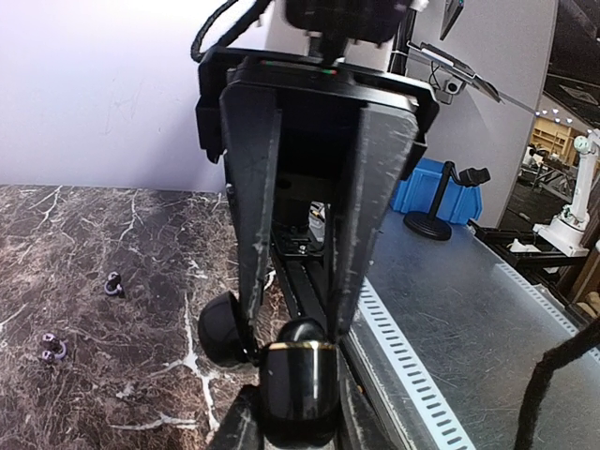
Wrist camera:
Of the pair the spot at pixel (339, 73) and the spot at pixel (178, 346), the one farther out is the spot at pixel (178, 346).
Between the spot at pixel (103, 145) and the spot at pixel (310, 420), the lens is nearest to the spot at pixel (310, 420).
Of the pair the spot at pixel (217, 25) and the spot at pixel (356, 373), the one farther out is the spot at pixel (217, 25).
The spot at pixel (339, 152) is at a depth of 5.6 in.
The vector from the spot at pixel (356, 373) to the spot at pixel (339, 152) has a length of 9.4 in.
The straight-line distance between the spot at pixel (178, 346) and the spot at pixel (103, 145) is 20.5 in.
